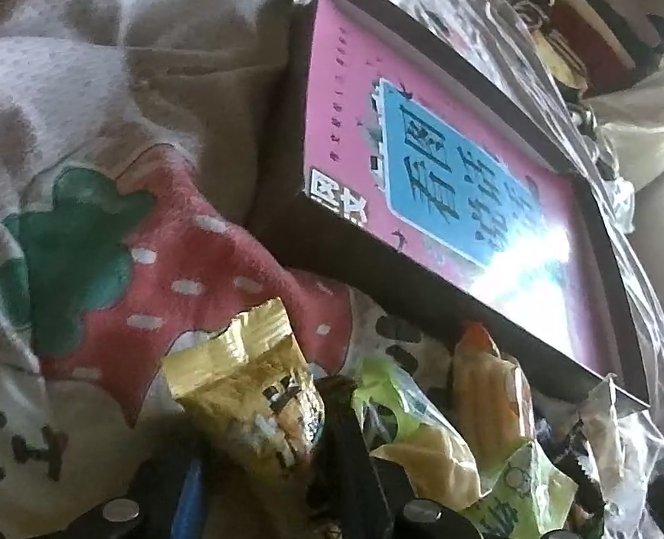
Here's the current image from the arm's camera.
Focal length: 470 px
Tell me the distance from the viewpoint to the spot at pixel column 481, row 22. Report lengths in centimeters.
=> 65.7 centimeters
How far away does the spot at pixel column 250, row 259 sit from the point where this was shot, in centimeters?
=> 13.0 centimeters
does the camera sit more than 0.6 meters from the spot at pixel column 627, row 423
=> No
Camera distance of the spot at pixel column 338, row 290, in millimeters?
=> 162 millimeters
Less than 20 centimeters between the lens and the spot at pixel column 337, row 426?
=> Yes
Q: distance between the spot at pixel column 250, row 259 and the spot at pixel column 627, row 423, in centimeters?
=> 34.5 centimeters
